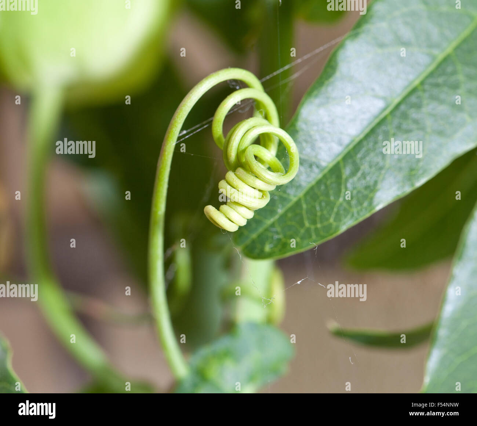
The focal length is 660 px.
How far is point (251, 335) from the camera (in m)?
0.108
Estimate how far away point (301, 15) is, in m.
0.100
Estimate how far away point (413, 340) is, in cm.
10.7
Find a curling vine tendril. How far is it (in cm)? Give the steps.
Location: (236, 182)
Endpoints: (167, 361), (258, 79)
Apparent span = sqrt((258 - 167)^2 + (361 - 79)^2) = 296 px
Physical span ≈ 3.4 cm
Distance from the camera = focal length * physical span / apparent span = 660 * 3.4 / 296 = 7.6 cm
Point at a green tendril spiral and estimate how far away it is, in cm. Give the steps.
Location: (245, 160)
Endpoints: (235, 230), (261, 84)
Apparent span = sqrt((261 - 235)^2 + (230 - 84)^2) = 148 px
Physical span ≈ 1.7 cm
Distance from the camera = focal length * physical span / apparent span = 660 * 1.7 / 148 = 7.6 cm
